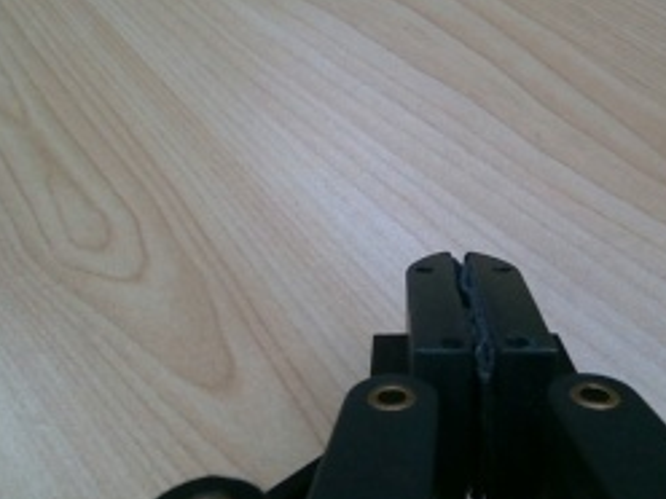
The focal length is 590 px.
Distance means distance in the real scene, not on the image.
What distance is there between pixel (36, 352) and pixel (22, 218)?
39 mm
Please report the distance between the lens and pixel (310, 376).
129 mm
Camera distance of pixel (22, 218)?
159 mm
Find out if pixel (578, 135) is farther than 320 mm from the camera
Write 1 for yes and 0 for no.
0
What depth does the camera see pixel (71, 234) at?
154 mm
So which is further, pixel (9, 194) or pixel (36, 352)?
pixel (9, 194)
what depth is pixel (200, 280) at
144 mm
